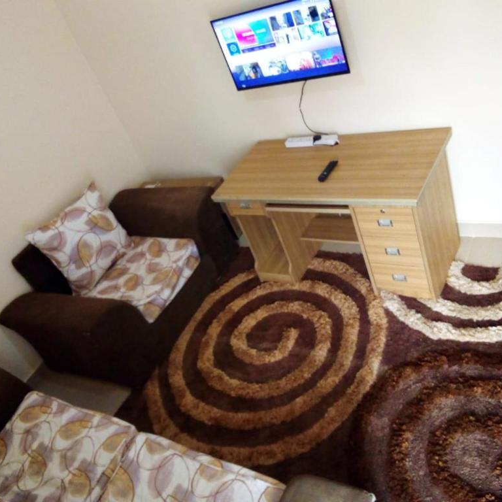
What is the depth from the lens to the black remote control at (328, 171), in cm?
234.0
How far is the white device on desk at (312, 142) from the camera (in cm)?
264.5
